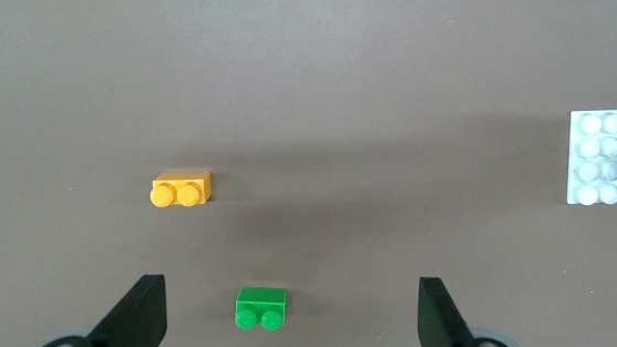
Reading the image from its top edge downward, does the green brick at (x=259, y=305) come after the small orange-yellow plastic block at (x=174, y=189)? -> yes
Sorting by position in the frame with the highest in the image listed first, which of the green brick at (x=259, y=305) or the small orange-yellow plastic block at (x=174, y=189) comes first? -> the small orange-yellow plastic block
